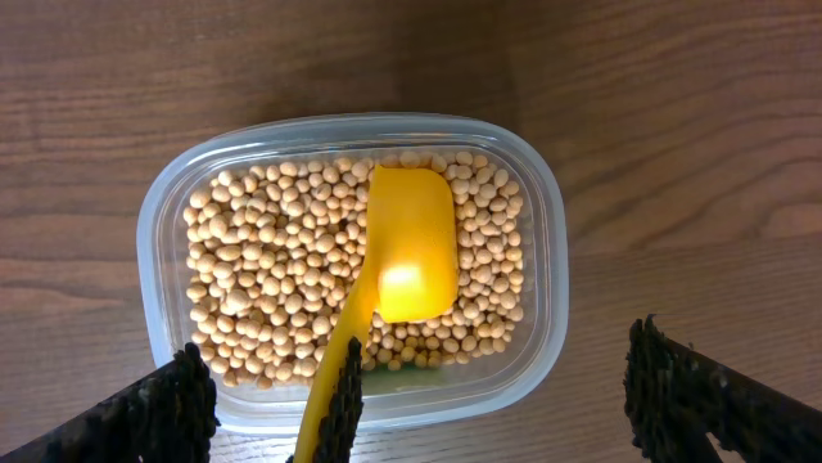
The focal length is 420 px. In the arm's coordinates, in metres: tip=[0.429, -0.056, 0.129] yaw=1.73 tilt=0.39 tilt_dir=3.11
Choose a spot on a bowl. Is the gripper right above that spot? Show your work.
Bowl: at (415, 398)
Going straight down, the gripper lands at: (395, 315)
Offset right in the picture: about 0.007 m
Offset up in the picture: about -0.036 m
Picture right, in the arm's axes = (cos(yaw), sin(yaw)) = (cos(1.73), sin(1.73)) = (-0.159, 0.987)
Picture up, in the arm's axes = (-sin(yaw), cos(yaw)) = (-0.987, -0.159)
Move = offset right * picture right + offset up * picture up = 0.007 * (-0.159, 0.987) + (-0.036) * (-0.987, -0.159) = (0.034, 0.013) m
Goal = tip + move = (0.429, -0.056) + (0.034, 0.013) = (0.463, -0.043) m
Distance to move = sqrt(0.034^2 + 0.013^2) = 0.036 m
Lined up (within 0.02 m)? 0.036 >= 0.02, so no
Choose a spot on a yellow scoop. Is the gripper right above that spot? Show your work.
Yellow scoop: at (406, 281)
Going straight down, the gripper lands at: (395, 315)
Offset right in the picture: about 0.003 m
Offset up in the picture: about 0.014 m
Picture right, in the arm's axes = (cos(yaw), sin(yaw)) = (cos(1.73), sin(1.73)) = (-0.159, 0.987)
Picture up, in the arm's axes = (-sin(yaw), cos(yaw)) = (-0.987, -0.159)
Move = offset right * picture right + offset up * picture up = 0.003 * (-0.159, 0.987) + 0.014 * (-0.987, -0.159) = (-0.014, 0.001) m
Goal = tip + move = (0.429, -0.056) + (-0.014, 0.001) = (0.415, -0.055) m
Distance to move = sqrt((-0.014)^2 + 0.001^2) = 0.014 m
Lined up (within 0.02 m)? 0.014 < 0.02, so yes
